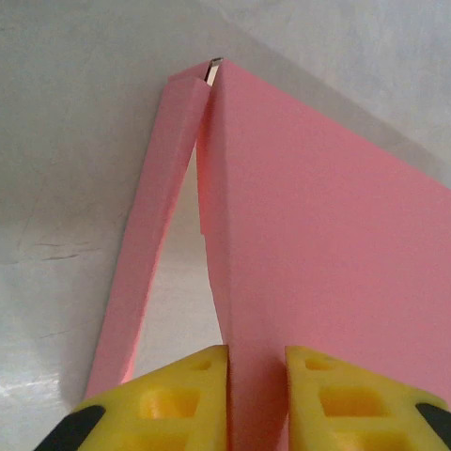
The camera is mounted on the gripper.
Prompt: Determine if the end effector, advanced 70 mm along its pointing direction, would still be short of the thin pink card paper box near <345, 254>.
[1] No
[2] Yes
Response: [1] No

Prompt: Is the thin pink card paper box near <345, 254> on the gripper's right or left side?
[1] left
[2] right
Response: [2] right

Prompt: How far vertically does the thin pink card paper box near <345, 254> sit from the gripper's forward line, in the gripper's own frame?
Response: 10 mm up

